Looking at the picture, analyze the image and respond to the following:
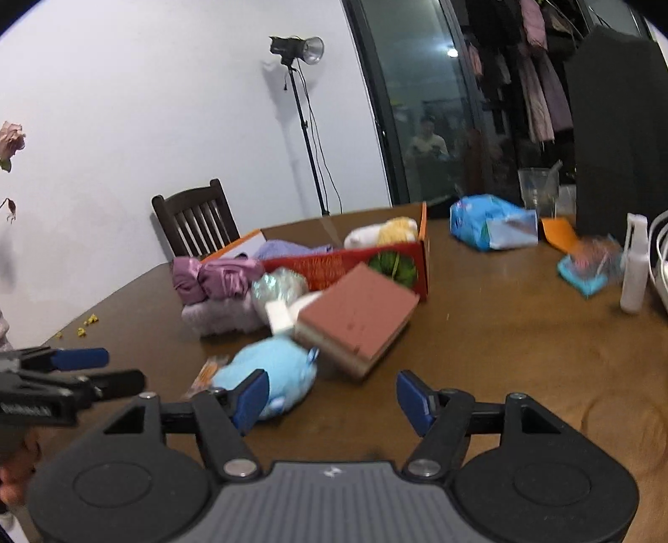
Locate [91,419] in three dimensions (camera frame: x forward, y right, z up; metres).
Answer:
(0.239, -0.271, -0.155)

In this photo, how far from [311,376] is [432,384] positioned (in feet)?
0.30

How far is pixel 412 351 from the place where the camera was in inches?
10.16

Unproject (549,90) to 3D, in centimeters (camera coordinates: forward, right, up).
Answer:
(201.4, 195.8, 174.2)

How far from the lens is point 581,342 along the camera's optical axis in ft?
0.66

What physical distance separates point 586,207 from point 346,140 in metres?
1.63

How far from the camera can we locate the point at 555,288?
0.29 metres

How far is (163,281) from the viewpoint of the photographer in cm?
71.7

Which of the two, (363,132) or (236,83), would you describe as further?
(363,132)

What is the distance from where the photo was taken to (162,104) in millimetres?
991

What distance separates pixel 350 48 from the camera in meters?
1.59

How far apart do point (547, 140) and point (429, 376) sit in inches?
120.93

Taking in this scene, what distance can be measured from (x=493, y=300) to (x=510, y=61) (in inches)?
124.27

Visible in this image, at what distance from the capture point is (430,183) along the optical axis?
1.97 metres

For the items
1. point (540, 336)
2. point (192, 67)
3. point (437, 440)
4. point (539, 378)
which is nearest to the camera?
point (437, 440)

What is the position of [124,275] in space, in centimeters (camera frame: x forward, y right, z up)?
(84.5, -67.1, 0.2)

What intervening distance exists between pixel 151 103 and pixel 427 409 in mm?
1323

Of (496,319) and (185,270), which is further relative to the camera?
(185,270)

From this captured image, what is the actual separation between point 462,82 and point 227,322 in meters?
1.98

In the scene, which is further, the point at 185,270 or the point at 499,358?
the point at 185,270

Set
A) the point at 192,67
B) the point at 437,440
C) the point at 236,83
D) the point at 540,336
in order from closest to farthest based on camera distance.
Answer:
1. the point at 437,440
2. the point at 540,336
3. the point at 192,67
4. the point at 236,83

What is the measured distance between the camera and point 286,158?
1.95 meters

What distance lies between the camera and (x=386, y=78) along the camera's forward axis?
171.5cm
